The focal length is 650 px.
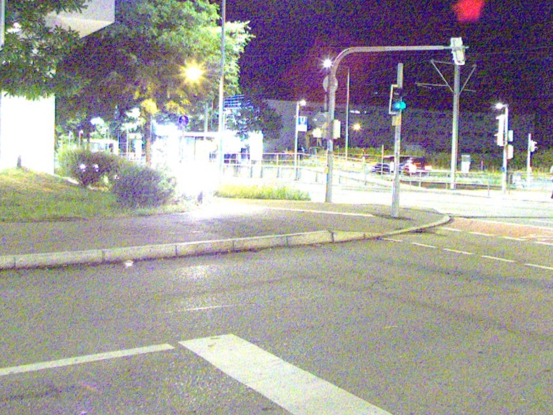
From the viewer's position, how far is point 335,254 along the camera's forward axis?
29.8ft

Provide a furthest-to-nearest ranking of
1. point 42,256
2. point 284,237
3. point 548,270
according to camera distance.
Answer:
point 284,237 > point 548,270 > point 42,256

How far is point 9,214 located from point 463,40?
68.4 feet

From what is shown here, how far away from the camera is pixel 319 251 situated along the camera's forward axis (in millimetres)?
9143

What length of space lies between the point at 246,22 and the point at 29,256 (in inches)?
1060

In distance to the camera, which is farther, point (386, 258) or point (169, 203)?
point (169, 203)

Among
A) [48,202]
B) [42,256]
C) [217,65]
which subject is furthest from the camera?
[217,65]

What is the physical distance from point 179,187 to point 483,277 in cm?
706

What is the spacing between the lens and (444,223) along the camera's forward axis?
13.8 m

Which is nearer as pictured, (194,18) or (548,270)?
(548,270)

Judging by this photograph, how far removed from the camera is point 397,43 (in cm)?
2401

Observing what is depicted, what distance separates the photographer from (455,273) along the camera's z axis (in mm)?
8210

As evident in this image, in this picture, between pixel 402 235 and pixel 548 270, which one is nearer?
pixel 548 270

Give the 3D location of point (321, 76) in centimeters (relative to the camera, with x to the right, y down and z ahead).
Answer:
(149, -435, 2248)

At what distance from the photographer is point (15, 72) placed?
12632mm

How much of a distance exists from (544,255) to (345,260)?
325 cm

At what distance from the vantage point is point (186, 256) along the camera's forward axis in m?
8.23

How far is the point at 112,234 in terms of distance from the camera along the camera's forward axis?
8738mm

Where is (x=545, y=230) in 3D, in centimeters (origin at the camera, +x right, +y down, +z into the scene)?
(502, 38, 1319)

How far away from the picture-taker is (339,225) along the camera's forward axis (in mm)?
11294

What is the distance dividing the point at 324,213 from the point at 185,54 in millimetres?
17768

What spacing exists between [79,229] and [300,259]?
3.06 meters

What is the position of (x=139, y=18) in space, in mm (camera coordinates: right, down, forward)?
(-6391, -8503, 29165)
